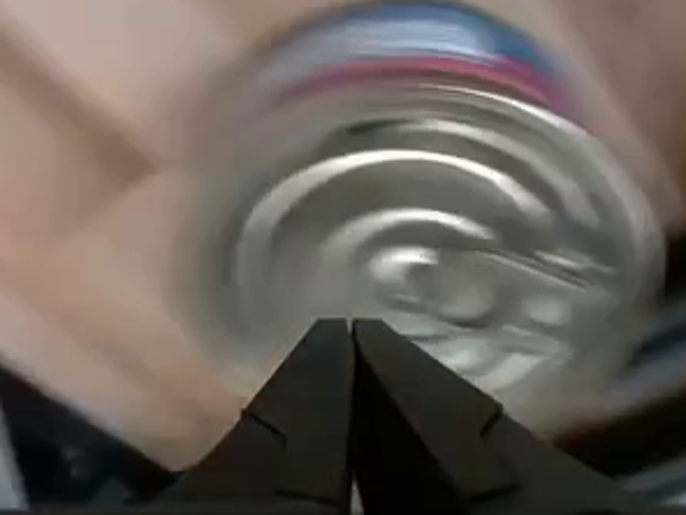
the surface at (675, 428) or the surface at (186, 184) nearer to camera
=> the surface at (186, 184)
the surface at (200, 335) or the surface at (186, 38) nearer to camera
=> the surface at (186, 38)
the surface at (360, 5) or the surface at (35, 214) nearer to camera
=> the surface at (360, 5)
